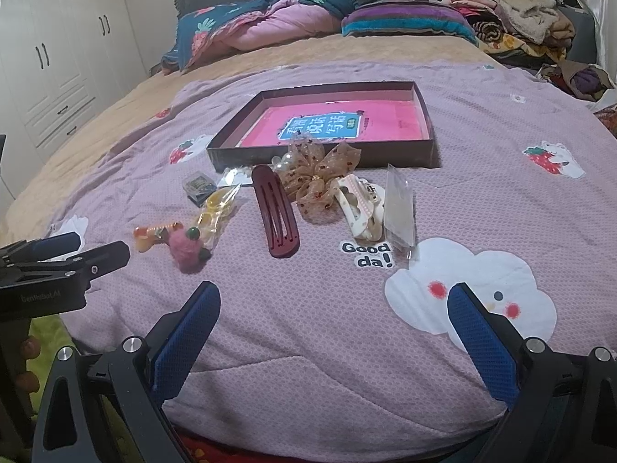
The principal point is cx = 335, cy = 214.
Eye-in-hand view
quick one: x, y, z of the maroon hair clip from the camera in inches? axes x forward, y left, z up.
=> (11.1, 2.2, -0.5)
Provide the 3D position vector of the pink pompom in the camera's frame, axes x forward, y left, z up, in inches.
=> (9.6, 5.5, -1.8)
